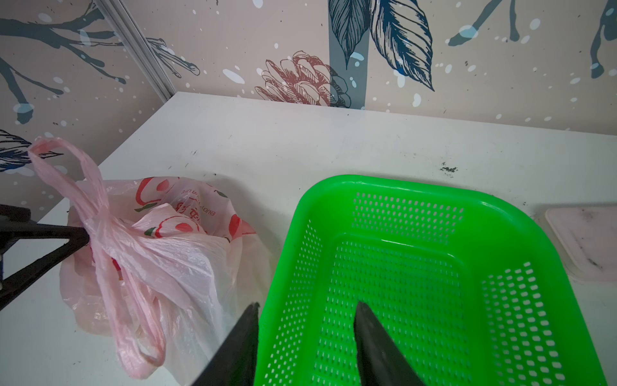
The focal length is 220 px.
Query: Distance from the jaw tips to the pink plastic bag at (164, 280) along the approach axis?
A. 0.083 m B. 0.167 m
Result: A.
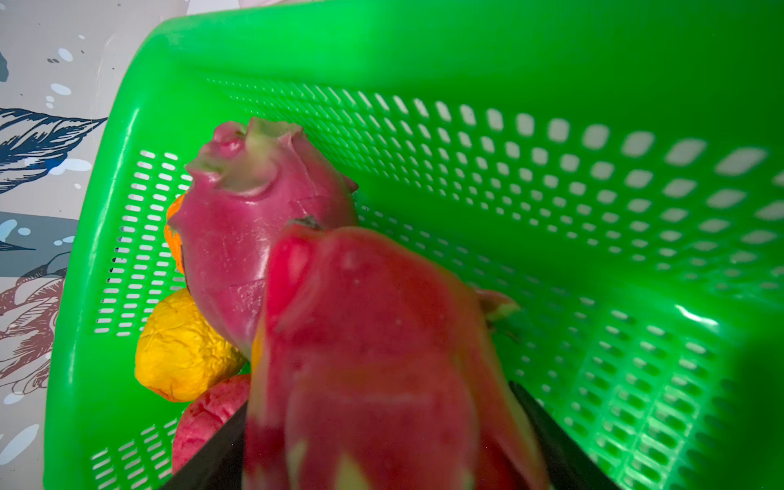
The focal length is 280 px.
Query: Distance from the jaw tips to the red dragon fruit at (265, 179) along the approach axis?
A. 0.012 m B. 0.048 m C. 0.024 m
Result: B.
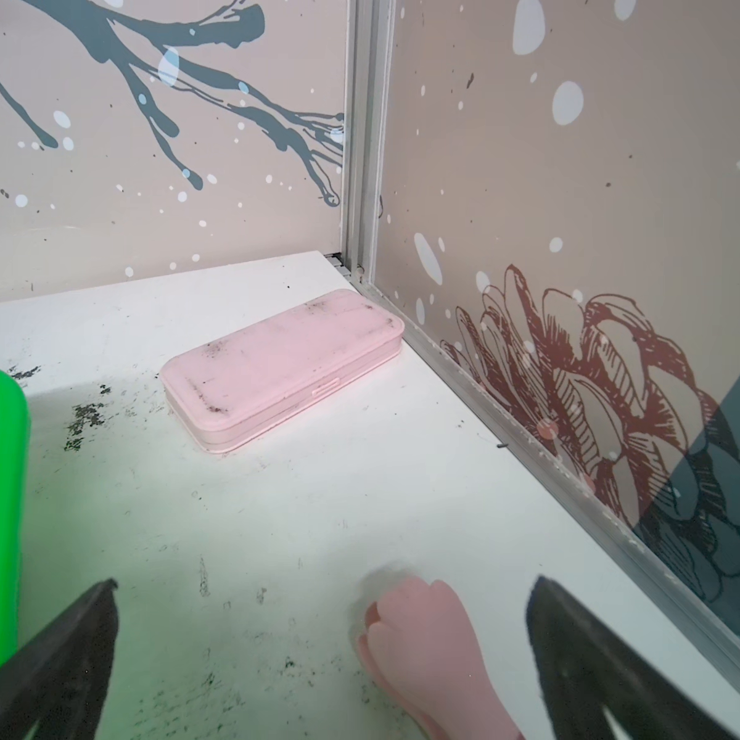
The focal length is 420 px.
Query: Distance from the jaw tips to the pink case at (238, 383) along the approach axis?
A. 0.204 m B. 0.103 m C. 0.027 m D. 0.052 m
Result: A.
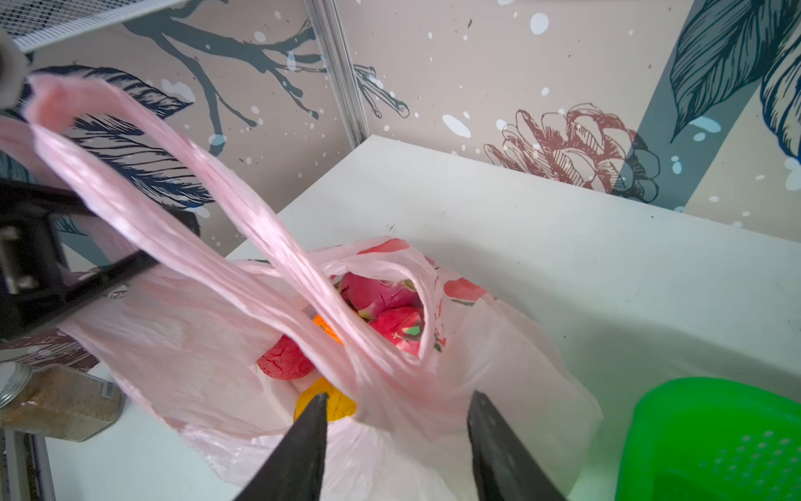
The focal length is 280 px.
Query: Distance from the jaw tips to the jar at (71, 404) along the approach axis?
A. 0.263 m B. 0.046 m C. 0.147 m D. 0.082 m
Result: C.
